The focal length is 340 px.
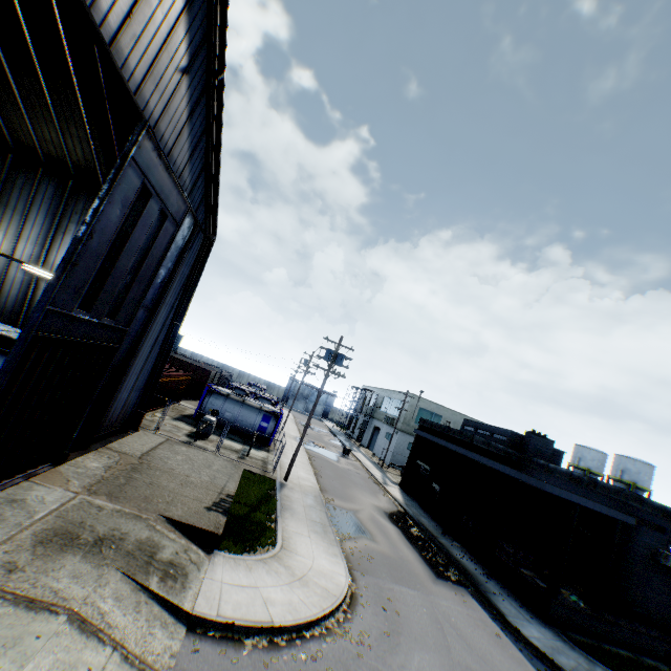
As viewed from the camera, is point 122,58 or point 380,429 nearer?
point 122,58

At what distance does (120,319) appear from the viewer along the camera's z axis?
11.8m

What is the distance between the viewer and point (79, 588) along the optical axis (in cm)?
700

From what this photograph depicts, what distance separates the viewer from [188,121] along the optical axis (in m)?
11.2

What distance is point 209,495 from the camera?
13711 mm

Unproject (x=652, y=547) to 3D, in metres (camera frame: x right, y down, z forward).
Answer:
(17.06, 11.42, 18.05)

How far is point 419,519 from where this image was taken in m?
24.6

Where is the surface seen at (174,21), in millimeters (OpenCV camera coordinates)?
(-4175, -8146, 8703)

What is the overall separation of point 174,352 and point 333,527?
29.2 m

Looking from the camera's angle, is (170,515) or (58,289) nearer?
(58,289)

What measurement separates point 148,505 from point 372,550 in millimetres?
10769

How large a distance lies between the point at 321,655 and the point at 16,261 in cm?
2115

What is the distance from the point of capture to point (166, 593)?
8.21 m

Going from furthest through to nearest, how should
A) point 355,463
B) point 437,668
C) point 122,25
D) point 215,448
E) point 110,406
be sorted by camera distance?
1. point 355,463
2. point 215,448
3. point 110,406
4. point 437,668
5. point 122,25

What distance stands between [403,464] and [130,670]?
41090 millimetres

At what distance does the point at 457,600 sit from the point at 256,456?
48.4 feet

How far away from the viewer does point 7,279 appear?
54.9 ft

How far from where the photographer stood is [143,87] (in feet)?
28.1

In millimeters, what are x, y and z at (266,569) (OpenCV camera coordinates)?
(-2276, 7765, 11117)

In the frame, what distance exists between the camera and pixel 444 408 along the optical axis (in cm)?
4547

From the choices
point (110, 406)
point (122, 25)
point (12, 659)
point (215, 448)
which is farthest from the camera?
point (215, 448)

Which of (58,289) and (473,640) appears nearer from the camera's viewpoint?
(58,289)

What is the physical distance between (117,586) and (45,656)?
212 centimetres
